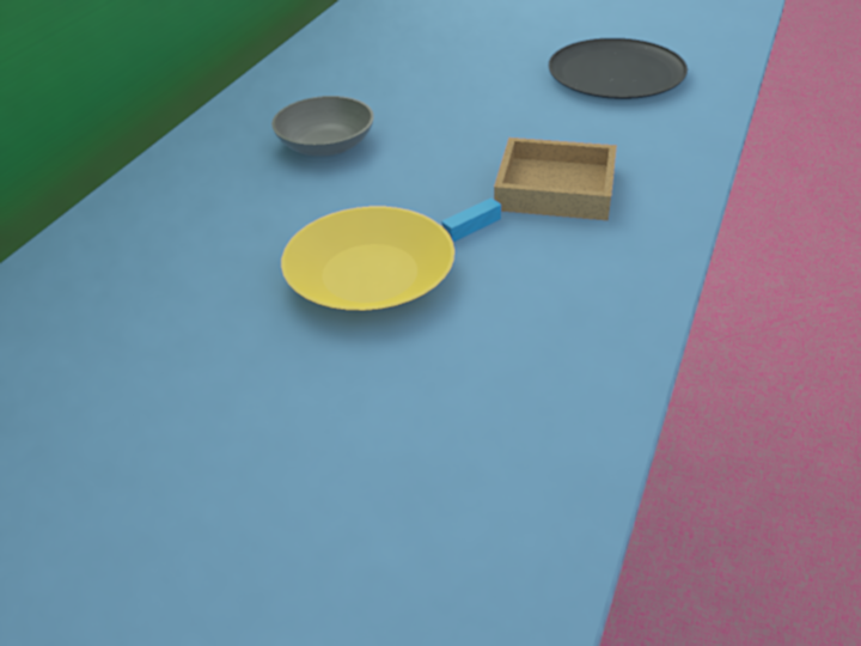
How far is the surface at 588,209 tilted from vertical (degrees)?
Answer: 0
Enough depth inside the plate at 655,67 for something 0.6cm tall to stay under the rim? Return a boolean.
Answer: True
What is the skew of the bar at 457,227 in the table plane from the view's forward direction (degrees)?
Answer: 54
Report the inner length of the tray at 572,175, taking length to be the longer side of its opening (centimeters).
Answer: 9.9
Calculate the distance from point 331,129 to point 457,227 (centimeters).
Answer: 26.3
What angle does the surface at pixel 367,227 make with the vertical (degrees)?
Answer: 54
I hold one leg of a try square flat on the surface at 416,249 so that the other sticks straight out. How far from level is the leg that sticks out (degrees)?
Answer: 62
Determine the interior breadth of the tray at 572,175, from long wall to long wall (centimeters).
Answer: 8.5
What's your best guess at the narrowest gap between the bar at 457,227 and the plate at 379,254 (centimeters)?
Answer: 1.3
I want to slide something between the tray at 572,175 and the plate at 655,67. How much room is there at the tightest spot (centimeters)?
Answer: 14.4
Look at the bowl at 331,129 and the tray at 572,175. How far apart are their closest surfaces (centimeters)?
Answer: 15.3
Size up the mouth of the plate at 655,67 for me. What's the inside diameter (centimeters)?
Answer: 16.6
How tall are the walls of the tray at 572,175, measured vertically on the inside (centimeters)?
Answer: 2.1
